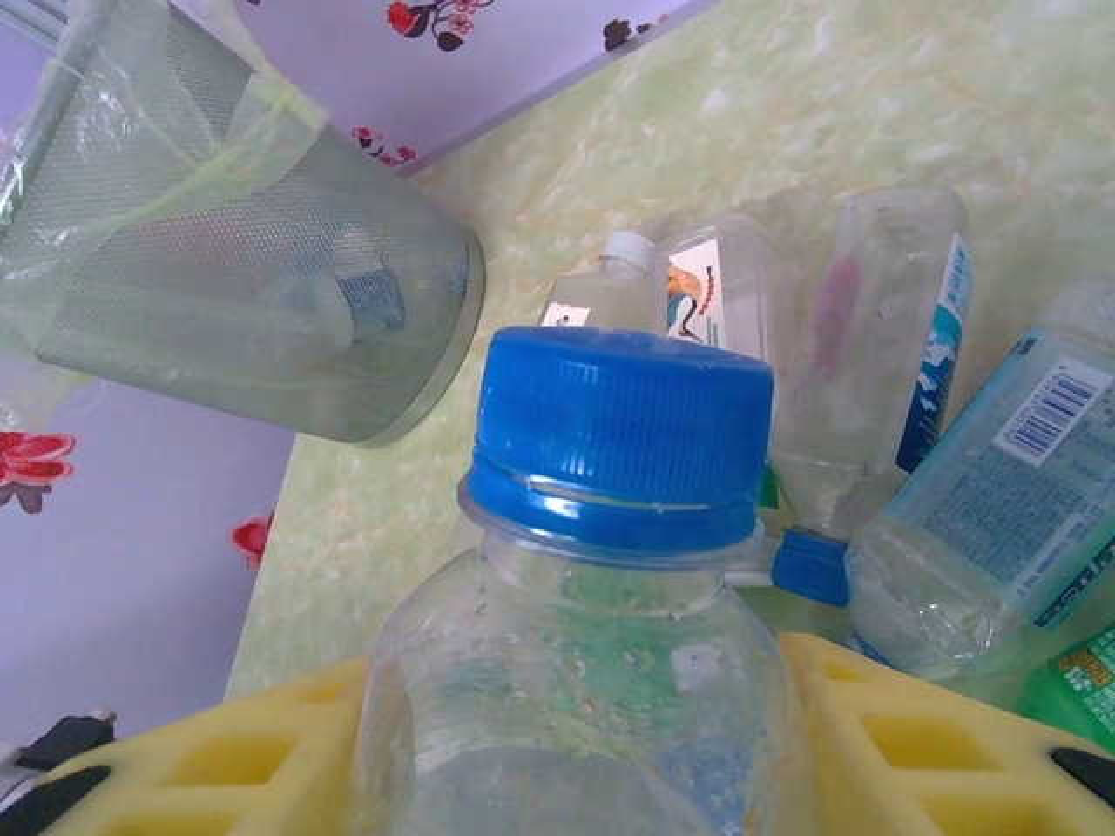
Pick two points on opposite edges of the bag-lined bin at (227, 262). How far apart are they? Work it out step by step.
Actual size ~ 21.3 cm
Edge pixels: (171, 393), (307, 98)
Apparent size = sqrt((307 - 171)**2 + (393 - 98)**2) = 325 px
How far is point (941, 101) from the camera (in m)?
0.322
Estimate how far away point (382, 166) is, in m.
0.499
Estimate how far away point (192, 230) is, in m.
0.375
